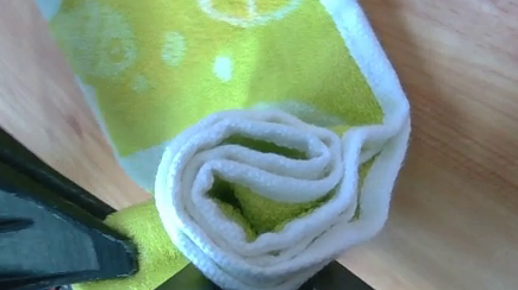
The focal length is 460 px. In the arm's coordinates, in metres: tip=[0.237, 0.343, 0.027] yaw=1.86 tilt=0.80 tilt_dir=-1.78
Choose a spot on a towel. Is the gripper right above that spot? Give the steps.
Towel: at (237, 79)
Going straight down, the gripper lands at: (303, 208)
Error right in the image ≈ -0.012 m
Error up in the image ≈ 0.048 m
Image right, in the arm's axes = (cos(yaw), sin(yaw)) = (cos(1.86), sin(1.86)) = (-0.285, 0.958)
Image up, in the arm's axes = (-sin(yaw), cos(yaw)) = (-0.958, -0.285)
Move = error right × image right + error up × image up = -0.012 × (-0.285, 0.958) + 0.048 × (-0.958, -0.285) = (-0.043, -0.025) m
New position = tip + move = (0.237, 0.343) + (-0.043, -0.025) = (0.194, 0.318) m
Length of the move = √((-0.043)² + (-0.025)²) = 0.050 m
Lined up (within 0.02 m)? 0.050 ≥ 0.02, so no
